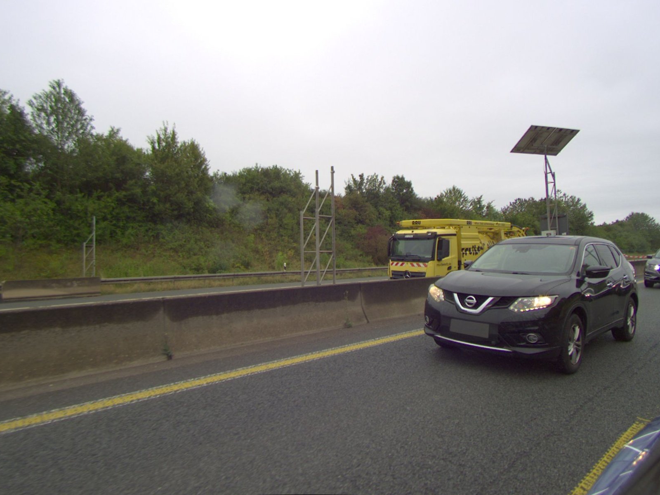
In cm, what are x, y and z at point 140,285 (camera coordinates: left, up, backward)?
(1053, -204, -2228)

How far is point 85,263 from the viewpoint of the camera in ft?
72.3

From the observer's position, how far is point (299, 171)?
49312 millimetres

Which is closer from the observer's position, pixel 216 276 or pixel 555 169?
pixel 555 169

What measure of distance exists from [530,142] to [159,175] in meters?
25.3

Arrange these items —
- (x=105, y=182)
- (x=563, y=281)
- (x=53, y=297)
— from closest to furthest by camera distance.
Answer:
(x=563, y=281) < (x=53, y=297) < (x=105, y=182)

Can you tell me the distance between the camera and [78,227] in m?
26.5

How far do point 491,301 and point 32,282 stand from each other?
2058 cm

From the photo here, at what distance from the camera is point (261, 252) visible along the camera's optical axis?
34.3 meters

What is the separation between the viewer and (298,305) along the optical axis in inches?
279

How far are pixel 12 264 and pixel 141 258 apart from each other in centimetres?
686

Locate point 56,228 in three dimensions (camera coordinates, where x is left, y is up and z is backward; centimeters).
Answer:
(1664, 111, -2402)

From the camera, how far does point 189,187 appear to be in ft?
107

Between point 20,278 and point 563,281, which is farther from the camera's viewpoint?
point 20,278

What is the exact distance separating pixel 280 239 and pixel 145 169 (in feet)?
42.5

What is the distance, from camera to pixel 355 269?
1347 inches

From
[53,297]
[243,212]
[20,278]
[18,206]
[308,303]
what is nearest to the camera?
[308,303]

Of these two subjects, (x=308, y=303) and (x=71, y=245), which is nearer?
(x=308, y=303)

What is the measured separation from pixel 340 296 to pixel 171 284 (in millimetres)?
18548

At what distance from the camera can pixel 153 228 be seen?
3118cm

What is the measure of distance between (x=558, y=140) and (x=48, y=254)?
28.8 m

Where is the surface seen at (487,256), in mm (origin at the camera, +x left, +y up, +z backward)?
(-2529, -144, -6734)

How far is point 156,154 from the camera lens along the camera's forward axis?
3248 cm
